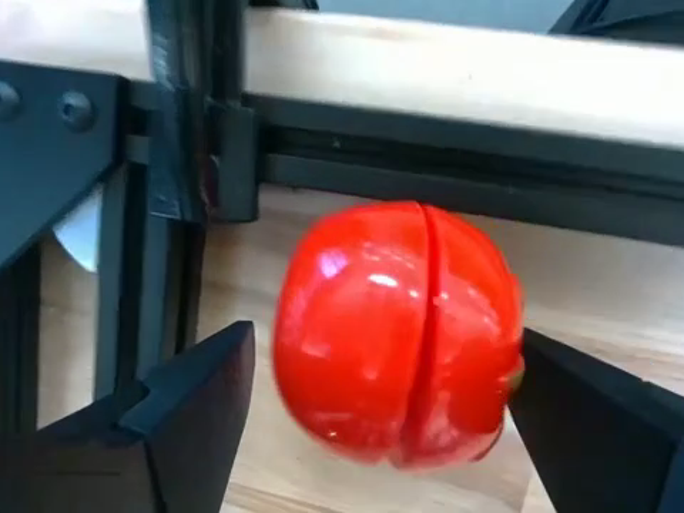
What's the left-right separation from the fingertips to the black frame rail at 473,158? 2.2 centimetres to the right
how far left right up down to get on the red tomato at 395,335 0.1 centimetres to the right, 1.6 centimetres up
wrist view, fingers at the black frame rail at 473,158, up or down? up
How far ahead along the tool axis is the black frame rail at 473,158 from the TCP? approximately 1.1 centimetres
